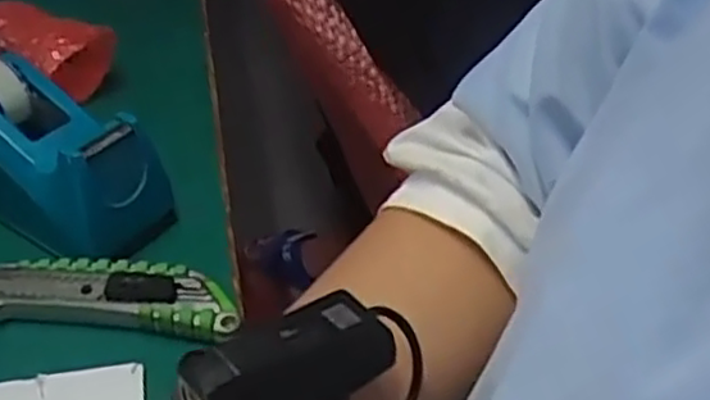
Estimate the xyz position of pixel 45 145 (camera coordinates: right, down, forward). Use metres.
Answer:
(-0.159, -0.028, 0.422)

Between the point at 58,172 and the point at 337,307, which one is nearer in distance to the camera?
the point at 337,307

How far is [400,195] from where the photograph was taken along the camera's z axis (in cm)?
36.7

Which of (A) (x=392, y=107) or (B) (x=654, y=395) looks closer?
(B) (x=654, y=395)

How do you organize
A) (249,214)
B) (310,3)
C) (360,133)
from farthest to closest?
(249,214)
(360,133)
(310,3)

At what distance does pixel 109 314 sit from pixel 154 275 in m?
0.028

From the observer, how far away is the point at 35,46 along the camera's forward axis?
53.3 centimetres

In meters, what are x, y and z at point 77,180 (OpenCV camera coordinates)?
(-0.135, -0.010, 0.403)

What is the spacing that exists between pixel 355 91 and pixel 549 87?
1.418 feet

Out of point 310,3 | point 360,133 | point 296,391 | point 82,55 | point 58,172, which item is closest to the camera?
point 296,391

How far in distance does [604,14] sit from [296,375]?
0.514ft

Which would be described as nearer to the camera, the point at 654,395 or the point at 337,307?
the point at 654,395

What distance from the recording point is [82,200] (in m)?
0.410

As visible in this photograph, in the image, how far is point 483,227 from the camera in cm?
33.9

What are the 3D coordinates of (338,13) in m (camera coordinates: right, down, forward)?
(-0.014, -0.161, 0.708)

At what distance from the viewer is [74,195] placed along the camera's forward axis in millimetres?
410

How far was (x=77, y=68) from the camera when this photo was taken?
0.543 meters

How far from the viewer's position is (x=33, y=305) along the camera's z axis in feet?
1.308

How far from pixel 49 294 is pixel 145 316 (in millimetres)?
50

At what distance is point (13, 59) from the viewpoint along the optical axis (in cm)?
44.8

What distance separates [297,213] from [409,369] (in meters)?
1.112

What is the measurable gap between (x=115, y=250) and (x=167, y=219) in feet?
0.106

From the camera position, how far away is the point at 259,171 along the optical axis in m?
1.340
